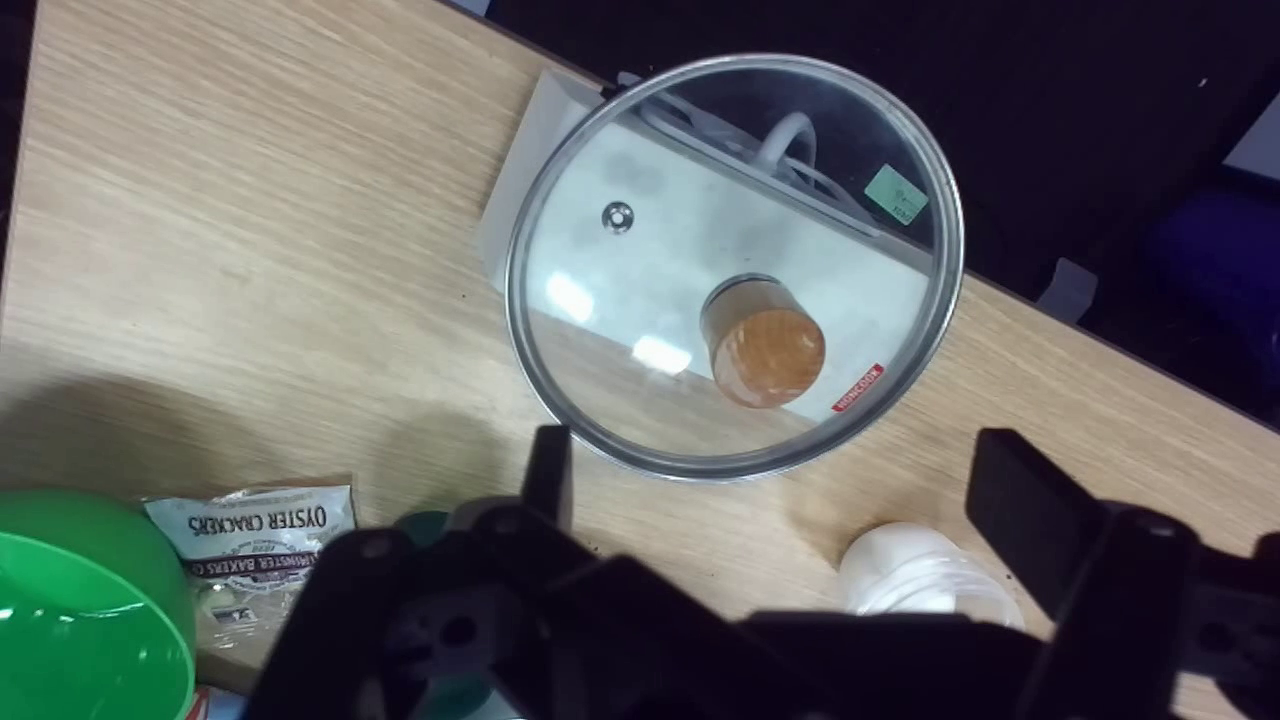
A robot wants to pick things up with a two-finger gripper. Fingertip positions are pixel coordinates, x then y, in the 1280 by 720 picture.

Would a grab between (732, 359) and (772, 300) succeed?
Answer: No

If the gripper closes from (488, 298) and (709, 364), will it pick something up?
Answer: No

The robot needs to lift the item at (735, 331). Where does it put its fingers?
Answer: [[678, 372], [829, 289]]

